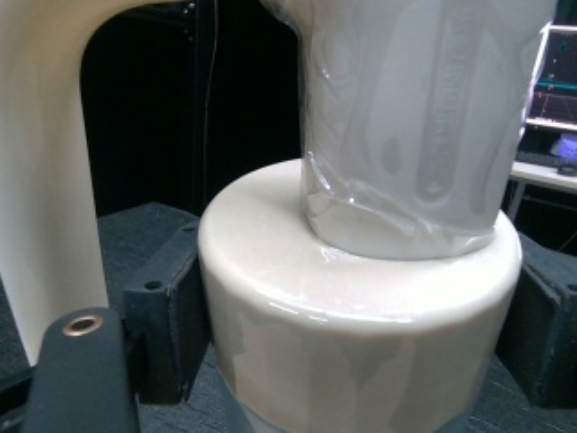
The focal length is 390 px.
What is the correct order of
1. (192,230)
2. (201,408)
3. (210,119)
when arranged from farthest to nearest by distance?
1. (210,119)
2. (201,408)
3. (192,230)

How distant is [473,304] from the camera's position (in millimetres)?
61

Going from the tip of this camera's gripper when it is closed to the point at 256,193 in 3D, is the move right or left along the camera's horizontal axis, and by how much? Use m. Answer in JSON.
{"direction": "left", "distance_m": 0.022}

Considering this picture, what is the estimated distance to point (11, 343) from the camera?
0.608ft

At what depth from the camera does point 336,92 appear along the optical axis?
61 mm

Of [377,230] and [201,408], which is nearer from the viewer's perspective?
[377,230]

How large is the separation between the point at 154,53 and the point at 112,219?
1.080 m

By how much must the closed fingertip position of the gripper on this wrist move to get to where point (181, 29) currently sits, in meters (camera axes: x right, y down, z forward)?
(-0.360, -0.610, 1.170)

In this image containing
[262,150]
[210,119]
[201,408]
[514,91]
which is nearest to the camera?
[514,91]

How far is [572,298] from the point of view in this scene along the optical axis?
0.064 m

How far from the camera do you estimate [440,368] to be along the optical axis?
0.063 metres

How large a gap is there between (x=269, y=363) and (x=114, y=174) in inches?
52.66

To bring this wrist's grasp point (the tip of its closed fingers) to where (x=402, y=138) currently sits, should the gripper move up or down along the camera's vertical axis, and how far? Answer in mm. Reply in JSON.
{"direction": "up", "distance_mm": 19}

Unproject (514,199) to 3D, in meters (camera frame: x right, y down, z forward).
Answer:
(0.895, -0.068, 1.496)

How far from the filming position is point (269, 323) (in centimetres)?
6.3

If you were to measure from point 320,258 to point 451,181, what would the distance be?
26mm

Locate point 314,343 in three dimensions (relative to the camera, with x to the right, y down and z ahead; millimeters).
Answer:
(4, 20, 60)

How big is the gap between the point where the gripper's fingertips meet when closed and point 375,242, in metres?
0.044

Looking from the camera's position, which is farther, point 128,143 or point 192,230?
point 128,143

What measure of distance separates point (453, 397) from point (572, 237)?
187.6 cm

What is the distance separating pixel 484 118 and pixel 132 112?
52.57 inches

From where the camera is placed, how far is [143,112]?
4.198ft

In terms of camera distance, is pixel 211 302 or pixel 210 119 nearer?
pixel 211 302

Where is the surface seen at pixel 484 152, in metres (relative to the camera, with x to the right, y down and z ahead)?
(0.032, -0.010, 0.062)

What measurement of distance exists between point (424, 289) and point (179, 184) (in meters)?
1.493

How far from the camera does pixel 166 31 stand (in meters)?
1.244

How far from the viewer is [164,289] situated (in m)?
0.069
